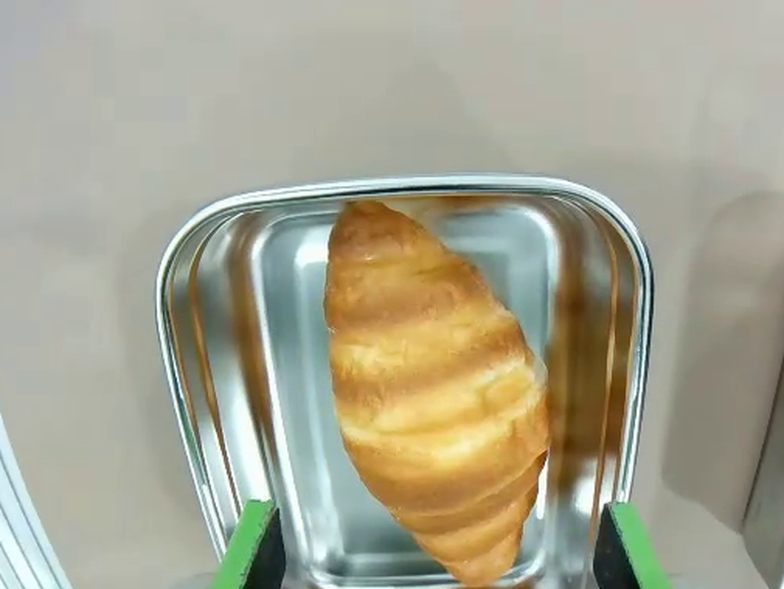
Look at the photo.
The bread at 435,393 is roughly 6 cm across.
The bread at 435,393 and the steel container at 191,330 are 7 cm apart.
